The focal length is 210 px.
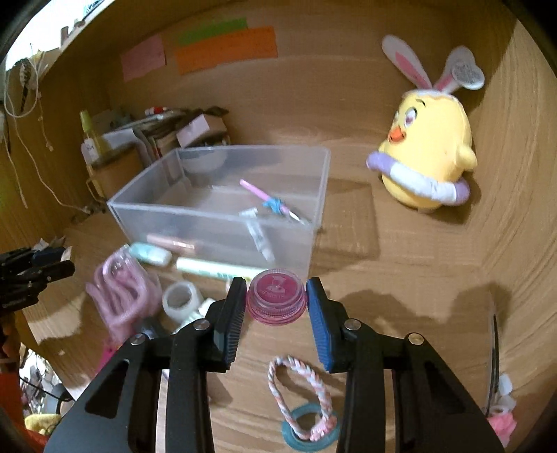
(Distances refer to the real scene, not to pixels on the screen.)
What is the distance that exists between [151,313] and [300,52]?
42.4 cm

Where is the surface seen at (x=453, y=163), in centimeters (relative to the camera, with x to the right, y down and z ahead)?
(21.3, -8.0, 18.1)

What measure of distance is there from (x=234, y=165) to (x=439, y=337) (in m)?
0.345

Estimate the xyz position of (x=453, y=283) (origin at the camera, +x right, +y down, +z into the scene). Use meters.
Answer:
(0.202, 0.059, 0.176)

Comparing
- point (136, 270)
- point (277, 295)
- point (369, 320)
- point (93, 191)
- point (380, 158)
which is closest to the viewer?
point (277, 295)

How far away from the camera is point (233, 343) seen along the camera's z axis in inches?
3.09

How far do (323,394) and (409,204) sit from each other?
0.262 metres

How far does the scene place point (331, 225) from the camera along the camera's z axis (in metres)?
0.267

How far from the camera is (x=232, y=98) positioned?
0.354 metres

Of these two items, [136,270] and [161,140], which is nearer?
[136,270]

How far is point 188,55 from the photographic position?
297 mm

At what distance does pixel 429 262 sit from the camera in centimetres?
20.3

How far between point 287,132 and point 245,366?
0.380 metres

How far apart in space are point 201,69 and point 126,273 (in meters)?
0.386

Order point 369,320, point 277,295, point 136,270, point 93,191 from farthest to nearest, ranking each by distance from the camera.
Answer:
point 93,191
point 136,270
point 369,320
point 277,295

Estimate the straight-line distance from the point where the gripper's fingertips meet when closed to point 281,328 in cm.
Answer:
6.5

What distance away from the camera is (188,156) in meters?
0.331

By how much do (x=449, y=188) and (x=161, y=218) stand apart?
0.324 metres

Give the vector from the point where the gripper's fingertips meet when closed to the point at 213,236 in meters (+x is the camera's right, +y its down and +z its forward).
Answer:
(-0.060, -0.032, 0.070)

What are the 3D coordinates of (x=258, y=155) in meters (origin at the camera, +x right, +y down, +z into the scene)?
(-0.023, -0.108, 0.297)

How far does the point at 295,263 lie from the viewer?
0.643 feet

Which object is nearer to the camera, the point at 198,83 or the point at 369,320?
the point at 369,320

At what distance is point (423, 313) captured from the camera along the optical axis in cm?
16.0

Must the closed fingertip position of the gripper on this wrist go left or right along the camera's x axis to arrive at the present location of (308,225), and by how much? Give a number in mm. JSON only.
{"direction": "right", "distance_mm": 24}

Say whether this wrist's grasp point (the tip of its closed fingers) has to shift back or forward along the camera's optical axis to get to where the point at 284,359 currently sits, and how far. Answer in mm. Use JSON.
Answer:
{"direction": "forward", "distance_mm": 20}

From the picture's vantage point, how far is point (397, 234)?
242mm

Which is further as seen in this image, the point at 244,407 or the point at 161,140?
the point at 161,140
